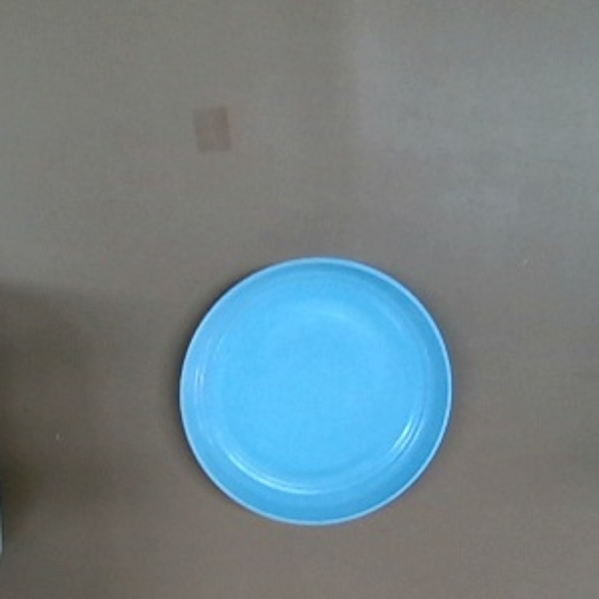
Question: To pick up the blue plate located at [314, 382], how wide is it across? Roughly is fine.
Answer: approximately 20 cm

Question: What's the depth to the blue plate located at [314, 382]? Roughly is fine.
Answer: approximately 58 cm

